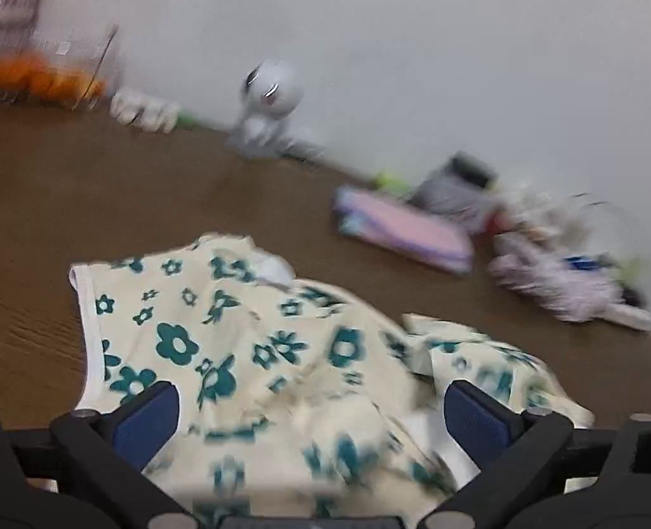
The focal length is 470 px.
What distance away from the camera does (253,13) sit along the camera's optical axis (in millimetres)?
649

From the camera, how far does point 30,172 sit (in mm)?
352

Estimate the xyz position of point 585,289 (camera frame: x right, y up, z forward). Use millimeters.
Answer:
(343, -33, 558)

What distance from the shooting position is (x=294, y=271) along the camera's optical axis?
1.304 ft

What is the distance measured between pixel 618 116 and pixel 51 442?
0.86m

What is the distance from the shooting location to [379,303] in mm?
409

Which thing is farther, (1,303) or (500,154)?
(500,154)

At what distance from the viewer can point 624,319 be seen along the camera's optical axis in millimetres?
633

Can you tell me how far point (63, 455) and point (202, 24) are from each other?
0.73 m

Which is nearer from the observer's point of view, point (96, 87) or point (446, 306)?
point (446, 306)

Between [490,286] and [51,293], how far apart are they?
1.534ft

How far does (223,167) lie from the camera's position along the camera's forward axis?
518 mm

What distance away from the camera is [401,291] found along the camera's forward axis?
0.44 meters

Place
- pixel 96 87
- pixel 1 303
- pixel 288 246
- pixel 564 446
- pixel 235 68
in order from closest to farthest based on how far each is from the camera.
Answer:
pixel 564 446 → pixel 1 303 → pixel 288 246 → pixel 96 87 → pixel 235 68

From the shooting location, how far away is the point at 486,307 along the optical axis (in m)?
0.49

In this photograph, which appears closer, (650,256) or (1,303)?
(1,303)

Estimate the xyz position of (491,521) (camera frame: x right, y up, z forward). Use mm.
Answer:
(25, -38, 61)

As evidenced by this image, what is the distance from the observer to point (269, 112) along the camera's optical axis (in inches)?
25.64

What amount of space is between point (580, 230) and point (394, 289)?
1.593 ft

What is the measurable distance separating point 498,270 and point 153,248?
0.41 m

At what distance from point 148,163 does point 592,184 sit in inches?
28.09

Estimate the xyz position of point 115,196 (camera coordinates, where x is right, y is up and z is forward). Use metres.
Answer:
(-0.181, 0.059, 0.378)

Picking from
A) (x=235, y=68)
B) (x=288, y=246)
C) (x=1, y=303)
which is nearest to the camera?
(x=1, y=303)
